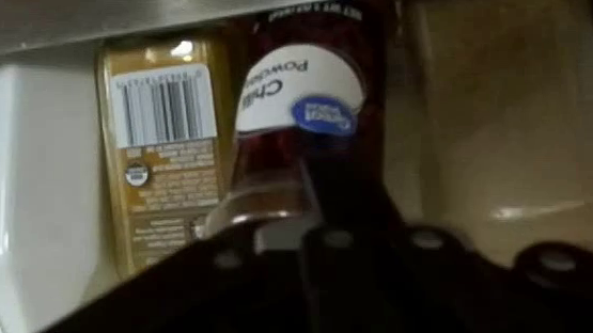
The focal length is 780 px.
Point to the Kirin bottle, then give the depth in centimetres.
not found

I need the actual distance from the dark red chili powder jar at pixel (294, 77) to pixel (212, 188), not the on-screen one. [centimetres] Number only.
5.2

